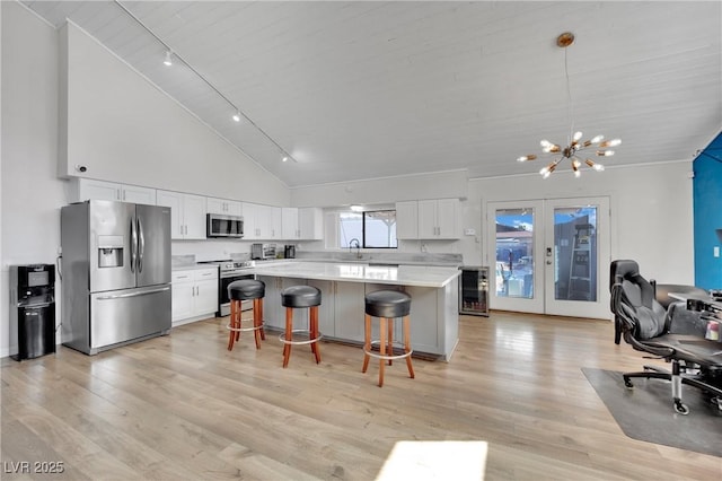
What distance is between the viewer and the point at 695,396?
2.43 meters

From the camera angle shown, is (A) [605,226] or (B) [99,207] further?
(A) [605,226]

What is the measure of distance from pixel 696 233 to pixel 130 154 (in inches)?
324

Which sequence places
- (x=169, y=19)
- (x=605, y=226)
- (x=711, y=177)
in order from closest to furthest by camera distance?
(x=169, y=19)
(x=711, y=177)
(x=605, y=226)

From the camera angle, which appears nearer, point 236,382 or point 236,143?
point 236,382

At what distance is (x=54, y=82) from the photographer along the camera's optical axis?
357cm

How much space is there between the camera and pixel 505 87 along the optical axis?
11.2 ft

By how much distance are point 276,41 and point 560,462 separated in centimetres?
442

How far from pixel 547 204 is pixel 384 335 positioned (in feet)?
13.8

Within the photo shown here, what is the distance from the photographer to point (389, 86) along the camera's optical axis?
364 cm

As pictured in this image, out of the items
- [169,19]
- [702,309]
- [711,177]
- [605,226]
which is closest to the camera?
[702,309]

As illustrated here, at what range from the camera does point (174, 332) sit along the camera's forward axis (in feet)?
13.6

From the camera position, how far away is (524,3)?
2562 millimetres

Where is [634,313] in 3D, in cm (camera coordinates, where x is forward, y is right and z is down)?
(263, 250, 66)

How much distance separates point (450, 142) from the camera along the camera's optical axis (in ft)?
15.1

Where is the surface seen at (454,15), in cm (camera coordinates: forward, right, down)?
(273, 88, -213)

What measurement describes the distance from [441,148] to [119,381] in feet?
16.5

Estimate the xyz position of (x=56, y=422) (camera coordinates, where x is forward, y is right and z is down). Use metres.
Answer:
(2.06, -2.17, 1.30)

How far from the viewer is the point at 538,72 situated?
3.15 m

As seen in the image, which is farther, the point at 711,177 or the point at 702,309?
the point at 711,177

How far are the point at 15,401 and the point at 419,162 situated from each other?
18.2ft

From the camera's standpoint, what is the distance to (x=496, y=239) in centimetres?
548

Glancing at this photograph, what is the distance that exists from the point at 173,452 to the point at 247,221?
4569mm
